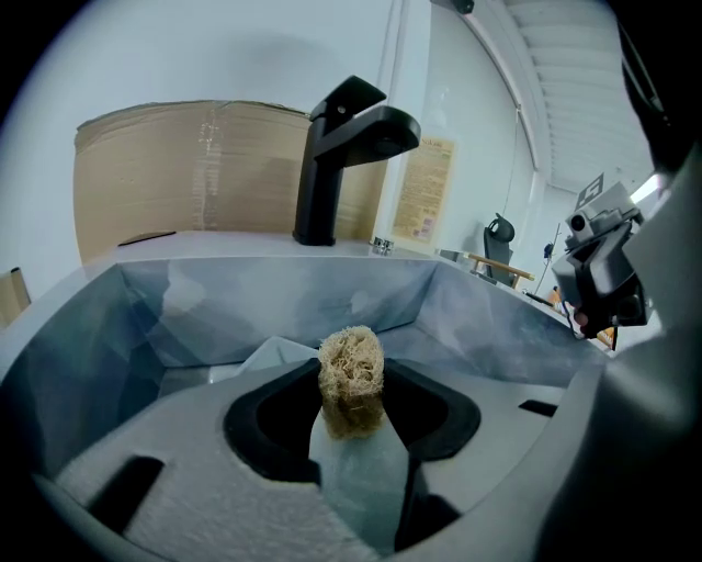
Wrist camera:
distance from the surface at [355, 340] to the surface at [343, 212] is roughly 257mm
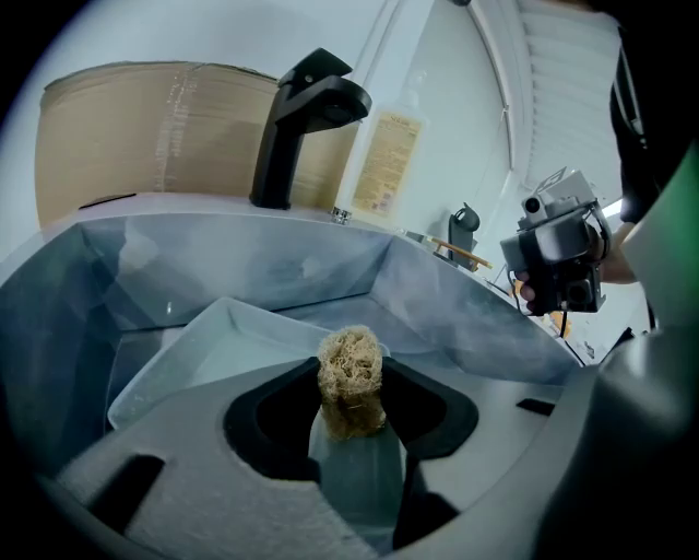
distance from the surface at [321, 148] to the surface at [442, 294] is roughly 330mm
